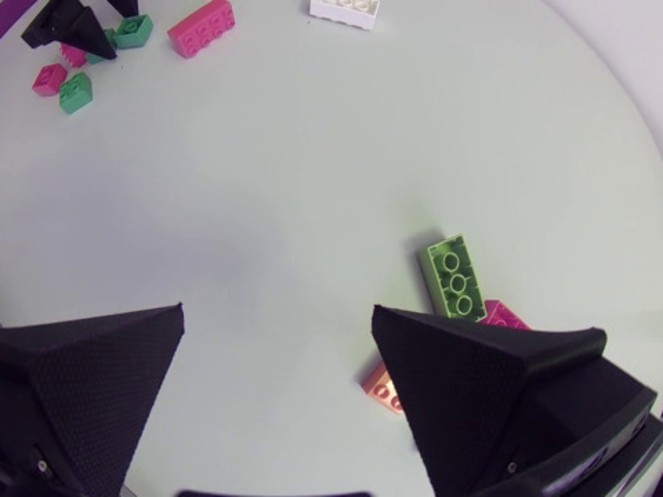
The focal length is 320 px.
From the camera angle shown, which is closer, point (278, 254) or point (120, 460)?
point (120, 460)

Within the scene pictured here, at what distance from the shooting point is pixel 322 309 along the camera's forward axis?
21.5 centimetres

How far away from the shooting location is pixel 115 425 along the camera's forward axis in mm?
56

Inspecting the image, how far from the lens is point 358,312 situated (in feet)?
0.713

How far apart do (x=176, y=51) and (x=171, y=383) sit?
0.964ft

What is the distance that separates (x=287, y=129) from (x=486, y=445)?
0.764 ft

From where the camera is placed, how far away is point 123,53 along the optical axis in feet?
0.735

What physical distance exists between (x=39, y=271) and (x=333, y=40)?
34.6 centimetres

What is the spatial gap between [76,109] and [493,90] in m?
0.421

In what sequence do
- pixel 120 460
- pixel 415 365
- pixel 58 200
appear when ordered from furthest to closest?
1. pixel 58 200
2. pixel 415 365
3. pixel 120 460

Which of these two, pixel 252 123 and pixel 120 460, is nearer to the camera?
pixel 120 460

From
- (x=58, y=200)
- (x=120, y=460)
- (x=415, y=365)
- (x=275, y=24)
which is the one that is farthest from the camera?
(x=275, y=24)

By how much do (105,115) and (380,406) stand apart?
34.0 centimetres

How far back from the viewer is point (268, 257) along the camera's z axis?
0.706 feet

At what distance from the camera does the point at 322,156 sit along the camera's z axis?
0.230m

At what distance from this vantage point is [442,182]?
23.9 centimetres

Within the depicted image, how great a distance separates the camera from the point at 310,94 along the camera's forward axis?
9.31 inches

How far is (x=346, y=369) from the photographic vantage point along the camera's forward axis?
0.693ft

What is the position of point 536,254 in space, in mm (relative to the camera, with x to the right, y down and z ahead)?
(188, 8, 242)

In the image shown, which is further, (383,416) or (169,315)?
(383,416)

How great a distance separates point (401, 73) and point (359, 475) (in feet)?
1.117

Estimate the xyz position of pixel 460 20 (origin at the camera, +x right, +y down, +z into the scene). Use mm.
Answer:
(166, -261, 276)

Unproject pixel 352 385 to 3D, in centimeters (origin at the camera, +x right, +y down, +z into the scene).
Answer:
(1.8, 9.8, 21.0)
